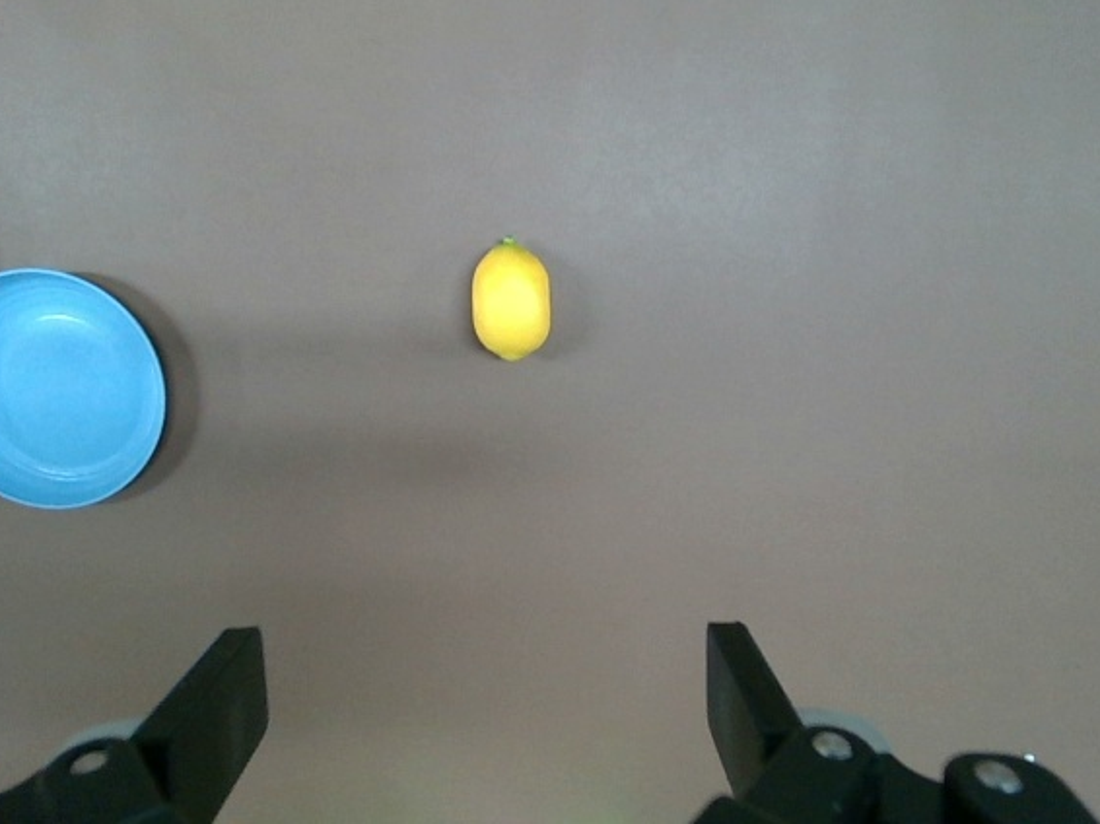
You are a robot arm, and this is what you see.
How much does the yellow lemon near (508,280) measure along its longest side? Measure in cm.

9.2 centimetres

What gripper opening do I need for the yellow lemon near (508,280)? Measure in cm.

5.6 centimetres

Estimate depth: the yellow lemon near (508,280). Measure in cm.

54.5 centimetres

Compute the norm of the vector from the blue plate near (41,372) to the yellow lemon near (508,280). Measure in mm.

402 millimetres

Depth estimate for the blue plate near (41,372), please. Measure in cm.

61.7 centimetres

